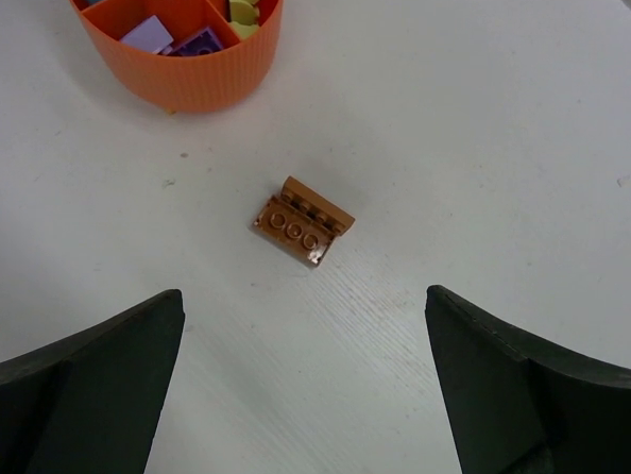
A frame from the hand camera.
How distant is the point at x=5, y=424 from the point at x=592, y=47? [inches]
22.5 inches
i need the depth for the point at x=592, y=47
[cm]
45.2 centimeters
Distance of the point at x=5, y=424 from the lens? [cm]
6.6 centimeters
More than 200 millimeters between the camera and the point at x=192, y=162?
yes
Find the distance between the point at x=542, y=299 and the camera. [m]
0.380 meters
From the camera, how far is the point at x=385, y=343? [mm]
348 millimeters
